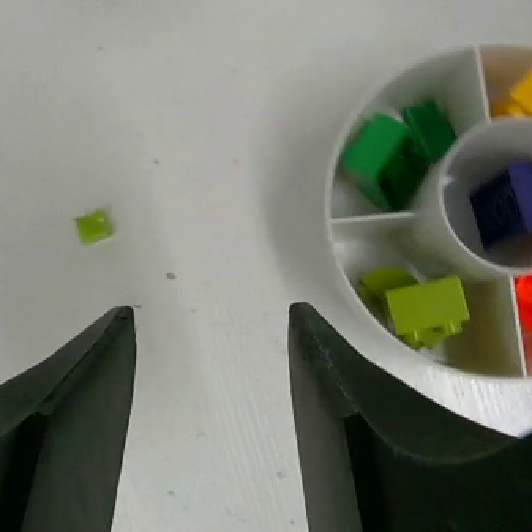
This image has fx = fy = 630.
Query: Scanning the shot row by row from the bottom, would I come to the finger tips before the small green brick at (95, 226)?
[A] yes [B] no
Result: [A]
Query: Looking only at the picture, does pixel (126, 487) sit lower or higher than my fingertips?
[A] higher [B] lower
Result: [B]
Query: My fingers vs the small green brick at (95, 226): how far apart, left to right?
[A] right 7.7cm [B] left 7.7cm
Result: [B]
